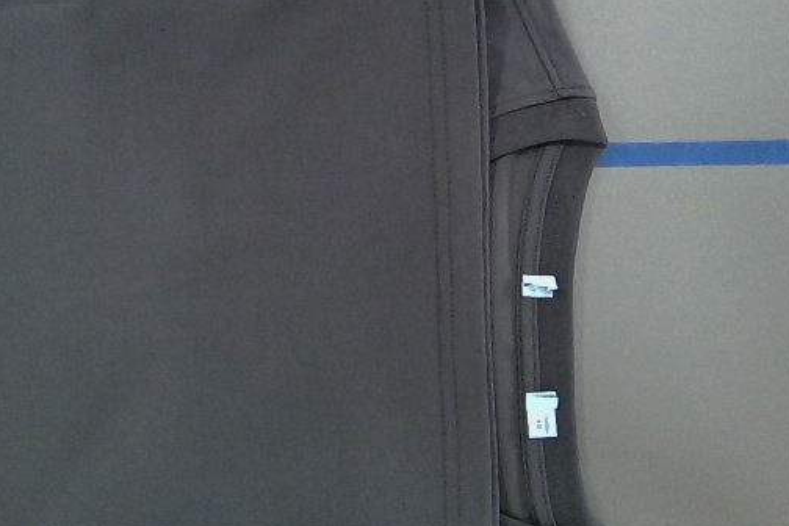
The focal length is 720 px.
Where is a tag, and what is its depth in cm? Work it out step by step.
Pixel: (539, 403)
Edge pixels: (542, 392), (542, 437)
Size in pixels = 437 - 392 = 45 px
True size ~ 1.9 cm
Distance from the camera = focal length * true size / size in pixels = 720 * 1.9 / 45 = 30.4 cm
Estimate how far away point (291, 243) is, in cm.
31.6
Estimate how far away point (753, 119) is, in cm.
29.0
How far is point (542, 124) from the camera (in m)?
0.297
